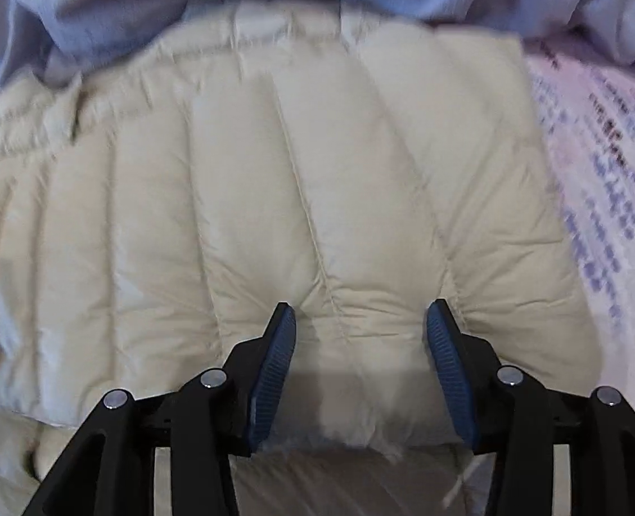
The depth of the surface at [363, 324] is 115 mm.
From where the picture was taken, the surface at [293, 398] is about 109 mm away.
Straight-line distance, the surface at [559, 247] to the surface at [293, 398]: 107 mm.
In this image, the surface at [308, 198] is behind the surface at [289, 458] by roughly 23 mm.
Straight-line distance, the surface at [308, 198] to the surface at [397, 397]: 78 mm.
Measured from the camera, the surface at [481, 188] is 113 mm away.
